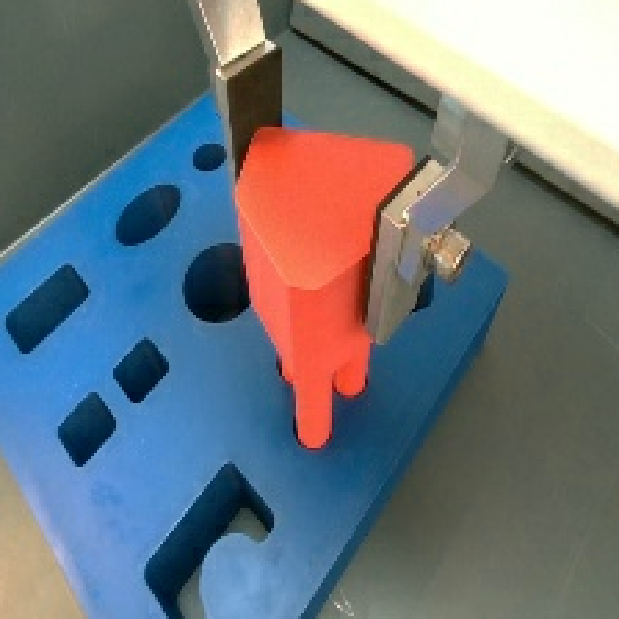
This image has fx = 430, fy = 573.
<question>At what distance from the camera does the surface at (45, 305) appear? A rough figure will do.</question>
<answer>about 250 mm</answer>
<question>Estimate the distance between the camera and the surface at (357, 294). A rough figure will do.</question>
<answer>about 129 mm</answer>
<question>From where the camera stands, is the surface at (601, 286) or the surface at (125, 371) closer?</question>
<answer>the surface at (125, 371)</answer>
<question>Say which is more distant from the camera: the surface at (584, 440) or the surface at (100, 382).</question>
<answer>the surface at (584, 440)</answer>
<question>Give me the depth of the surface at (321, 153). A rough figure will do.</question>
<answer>about 138 mm</answer>
